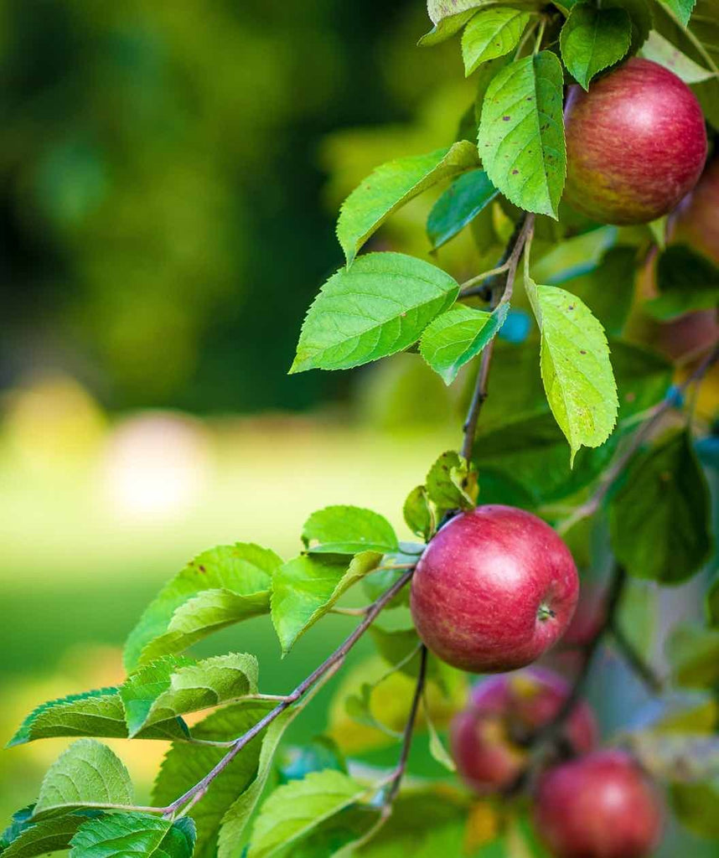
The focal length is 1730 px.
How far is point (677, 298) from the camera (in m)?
0.974
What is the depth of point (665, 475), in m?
0.989
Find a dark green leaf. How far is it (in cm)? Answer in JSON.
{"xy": [372, 312], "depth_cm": 74.1}
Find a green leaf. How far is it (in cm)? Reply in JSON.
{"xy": [574, 365], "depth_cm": 72.2}
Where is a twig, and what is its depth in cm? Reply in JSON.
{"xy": [289, 699], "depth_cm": 74.3}
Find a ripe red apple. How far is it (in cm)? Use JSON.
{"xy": [494, 590], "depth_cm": 76.4}
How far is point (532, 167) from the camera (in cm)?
73.2
